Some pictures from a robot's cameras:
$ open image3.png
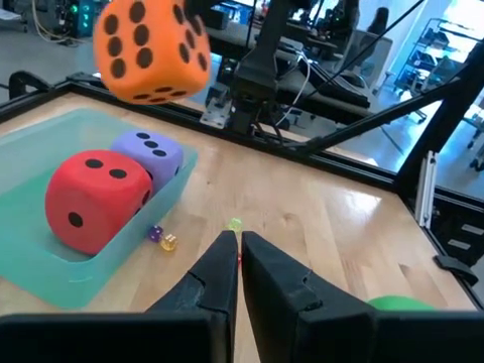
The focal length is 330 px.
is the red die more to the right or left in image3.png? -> left
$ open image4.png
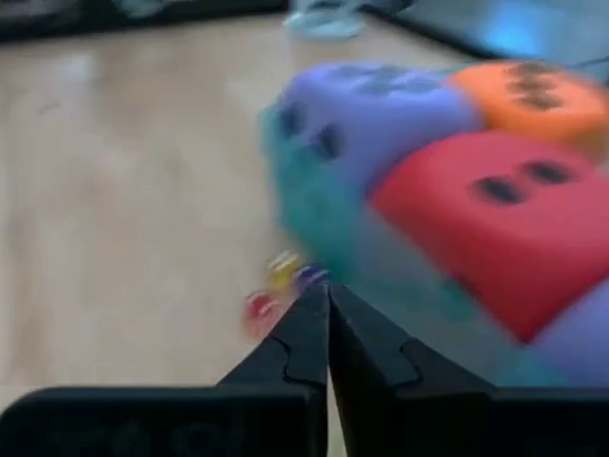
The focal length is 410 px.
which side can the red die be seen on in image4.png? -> right
